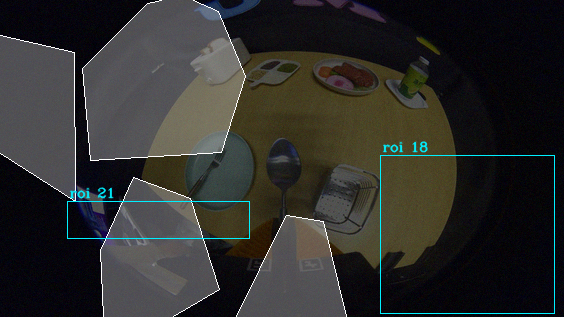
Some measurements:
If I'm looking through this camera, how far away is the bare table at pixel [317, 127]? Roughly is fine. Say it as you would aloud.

thirty-one centimetres

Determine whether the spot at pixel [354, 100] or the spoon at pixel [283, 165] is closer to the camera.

the spoon at pixel [283, 165]

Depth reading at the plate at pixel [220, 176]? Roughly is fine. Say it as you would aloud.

thirty-two centimetres

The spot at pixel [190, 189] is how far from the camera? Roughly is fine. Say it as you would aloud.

thirty-one centimetres

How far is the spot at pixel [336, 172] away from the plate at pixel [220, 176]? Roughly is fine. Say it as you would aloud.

twenty-six centimetres

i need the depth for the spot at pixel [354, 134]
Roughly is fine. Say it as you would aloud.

twenty-nine centimetres

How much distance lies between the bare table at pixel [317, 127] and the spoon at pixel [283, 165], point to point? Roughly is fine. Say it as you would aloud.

twenty centimetres

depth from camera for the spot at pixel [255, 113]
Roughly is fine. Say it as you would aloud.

thirty-five centimetres

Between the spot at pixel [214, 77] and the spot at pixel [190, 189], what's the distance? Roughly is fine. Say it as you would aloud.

forty-four centimetres

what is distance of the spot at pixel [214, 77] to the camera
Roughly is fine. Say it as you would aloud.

thirty-nine centimetres

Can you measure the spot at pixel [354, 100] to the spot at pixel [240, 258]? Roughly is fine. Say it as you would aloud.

forty-two centimetres

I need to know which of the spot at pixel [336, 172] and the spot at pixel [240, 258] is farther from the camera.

the spot at pixel [336, 172]

